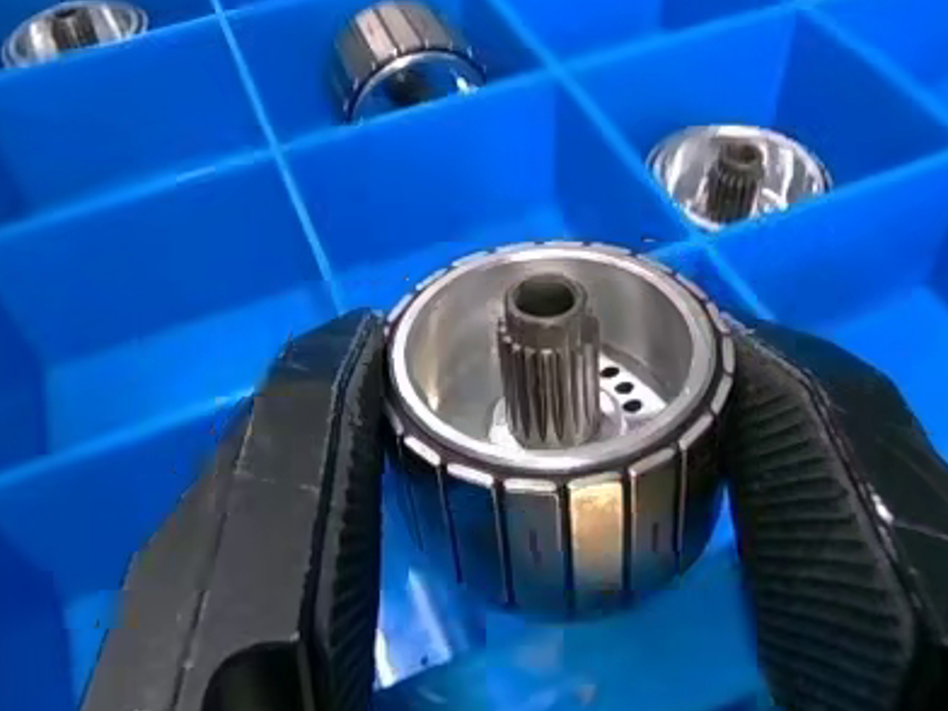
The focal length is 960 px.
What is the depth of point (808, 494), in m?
0.07
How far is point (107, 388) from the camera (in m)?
0.17
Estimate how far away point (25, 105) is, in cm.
18.7
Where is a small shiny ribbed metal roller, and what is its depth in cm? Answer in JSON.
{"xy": [557, 368], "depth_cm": 8.4}
